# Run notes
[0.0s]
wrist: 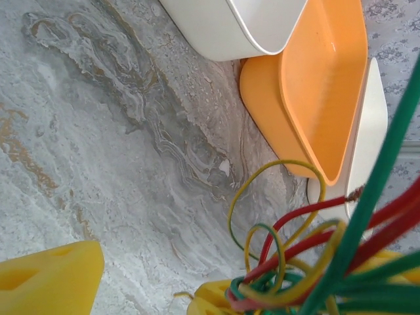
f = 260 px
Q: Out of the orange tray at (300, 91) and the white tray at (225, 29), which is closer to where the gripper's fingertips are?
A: the white tray
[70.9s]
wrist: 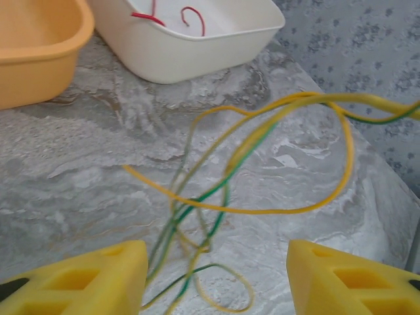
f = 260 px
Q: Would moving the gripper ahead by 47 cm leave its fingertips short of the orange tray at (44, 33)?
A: no
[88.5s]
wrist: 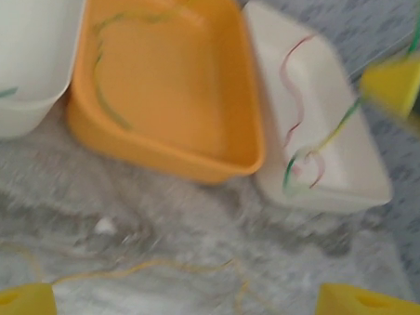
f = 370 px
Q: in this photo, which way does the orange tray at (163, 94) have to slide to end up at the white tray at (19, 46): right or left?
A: left
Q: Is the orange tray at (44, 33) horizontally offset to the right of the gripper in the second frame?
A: no
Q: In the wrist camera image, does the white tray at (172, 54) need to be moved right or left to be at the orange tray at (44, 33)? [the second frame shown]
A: left
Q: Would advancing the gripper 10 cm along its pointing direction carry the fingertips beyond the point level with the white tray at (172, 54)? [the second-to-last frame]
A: no
